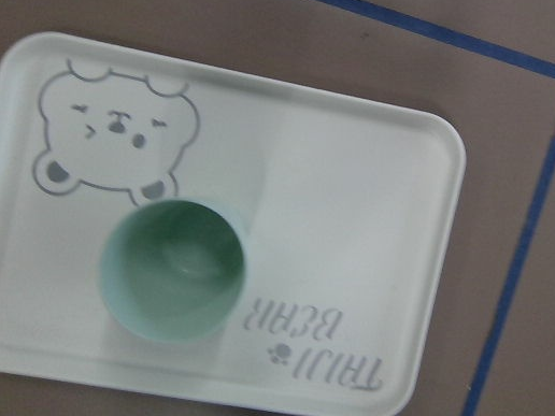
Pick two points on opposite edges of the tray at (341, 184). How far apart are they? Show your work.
Actual size: about 22.3 cm
Edge pixels: (176, 395), (240, 73)
Apparent size = sqrt((240 - 176)^2 + (395 - 73)^2) = 328 px
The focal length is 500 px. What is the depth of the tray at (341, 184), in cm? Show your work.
Distance from the camera = focal length * actual size / apparent size = 500 * 22.3 / 328 = 34.0 cm
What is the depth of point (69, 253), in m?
0.330
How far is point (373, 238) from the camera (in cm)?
35.3
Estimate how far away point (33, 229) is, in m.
0.326
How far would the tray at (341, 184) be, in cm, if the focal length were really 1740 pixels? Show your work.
Distance from the camera = focal length * actual size / apparent size = 1740 * 22.3 / 328 = 118.3 cm
